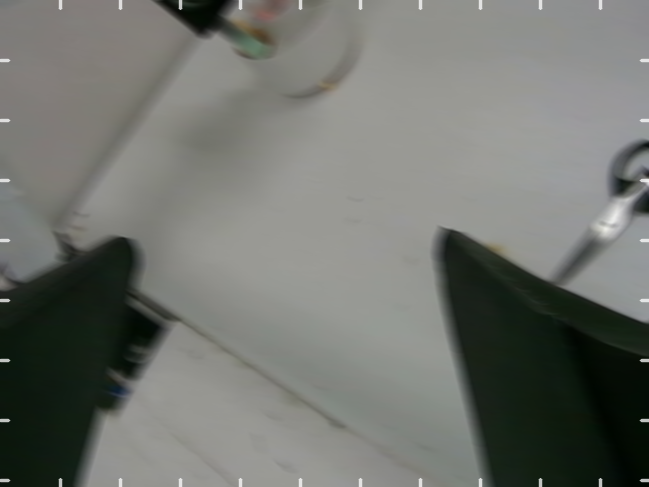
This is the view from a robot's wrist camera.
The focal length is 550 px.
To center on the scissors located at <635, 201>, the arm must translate right.
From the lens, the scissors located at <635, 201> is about 437 mm away.
